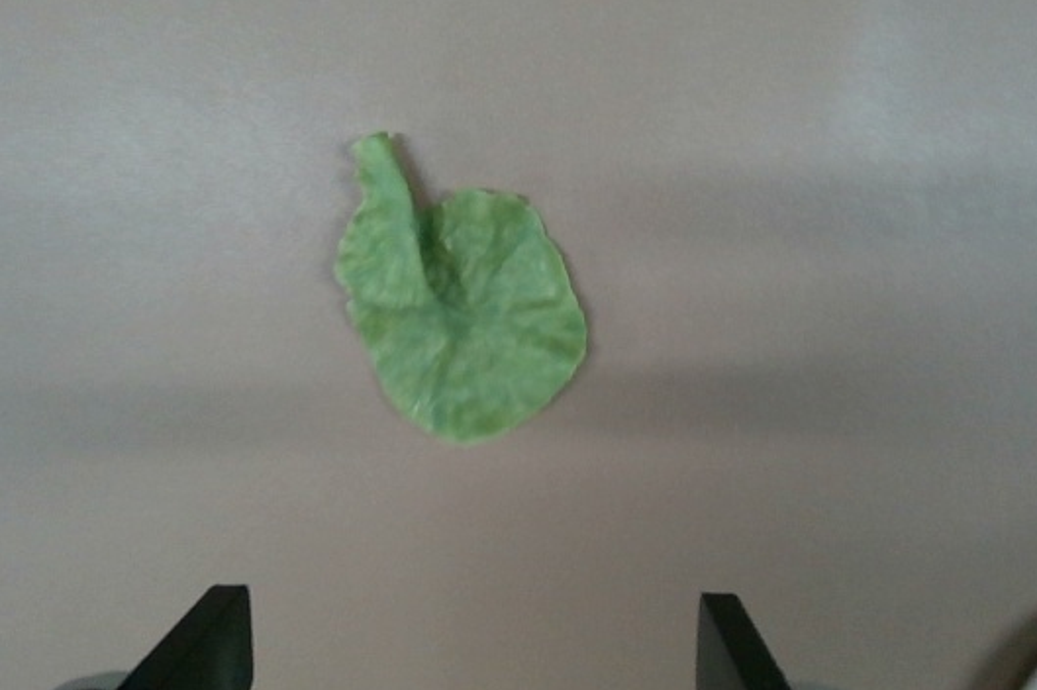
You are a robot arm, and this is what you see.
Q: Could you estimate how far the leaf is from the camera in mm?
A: about 350 mm
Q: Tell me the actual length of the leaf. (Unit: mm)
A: about 144 mm
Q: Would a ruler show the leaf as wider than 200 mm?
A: no
